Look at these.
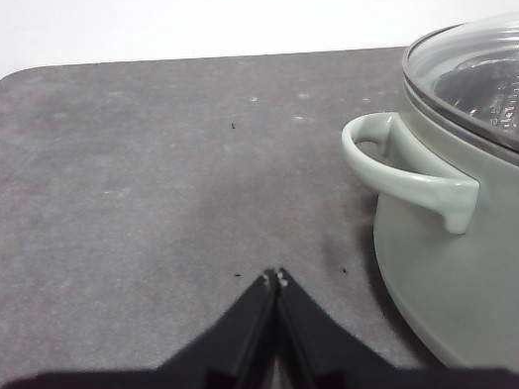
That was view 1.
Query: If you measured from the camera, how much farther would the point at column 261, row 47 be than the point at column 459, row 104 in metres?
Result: 0.483 m
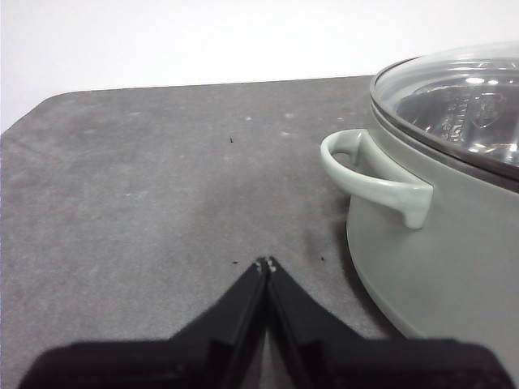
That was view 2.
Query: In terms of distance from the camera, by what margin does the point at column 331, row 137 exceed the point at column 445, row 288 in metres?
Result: 0.035 m
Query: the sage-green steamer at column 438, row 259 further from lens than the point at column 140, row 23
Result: no
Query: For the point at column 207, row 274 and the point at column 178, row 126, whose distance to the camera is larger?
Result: the point at column 178, row 126
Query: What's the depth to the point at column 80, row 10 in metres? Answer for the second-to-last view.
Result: 0.709 m
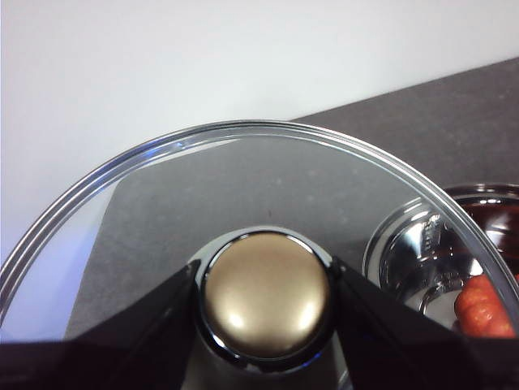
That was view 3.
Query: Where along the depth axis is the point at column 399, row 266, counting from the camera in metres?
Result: 0.388 m
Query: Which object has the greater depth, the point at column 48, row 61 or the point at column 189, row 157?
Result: the point at column 189, row 157
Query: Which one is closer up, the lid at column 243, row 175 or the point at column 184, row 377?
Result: the point at column 184, row 377
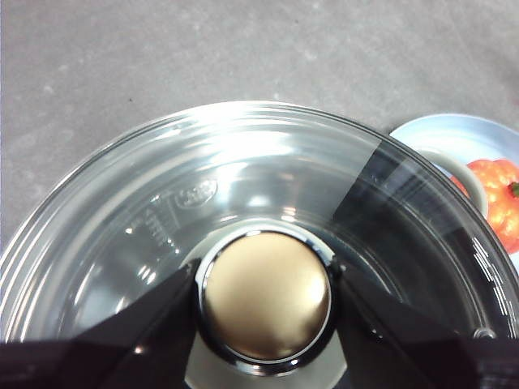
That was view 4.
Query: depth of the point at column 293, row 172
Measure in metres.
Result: 0.214 m
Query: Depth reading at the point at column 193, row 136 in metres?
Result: 0.202 m
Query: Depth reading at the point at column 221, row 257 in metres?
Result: 0.112 m
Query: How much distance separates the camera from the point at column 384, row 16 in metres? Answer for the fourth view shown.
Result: 0.478 m
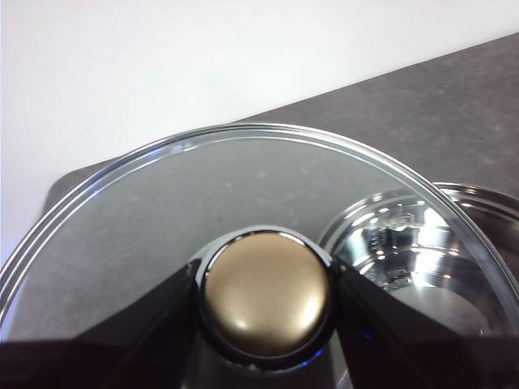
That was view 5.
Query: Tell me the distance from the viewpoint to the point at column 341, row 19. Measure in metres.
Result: 0.735 m
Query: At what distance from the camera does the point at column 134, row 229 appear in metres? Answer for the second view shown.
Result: 0.355 m
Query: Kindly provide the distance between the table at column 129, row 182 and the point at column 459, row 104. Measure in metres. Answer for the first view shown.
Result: 0.290 m
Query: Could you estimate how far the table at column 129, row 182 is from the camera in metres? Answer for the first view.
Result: 0.424 m
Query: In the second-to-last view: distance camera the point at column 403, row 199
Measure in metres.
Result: 0.205 m
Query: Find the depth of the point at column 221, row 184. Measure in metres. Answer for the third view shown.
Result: 0.757 m
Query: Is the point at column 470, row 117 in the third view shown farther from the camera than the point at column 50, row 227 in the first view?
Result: yes
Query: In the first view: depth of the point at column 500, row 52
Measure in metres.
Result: 0.279 m
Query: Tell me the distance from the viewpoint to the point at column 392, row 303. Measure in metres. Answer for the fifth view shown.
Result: 0.094 m
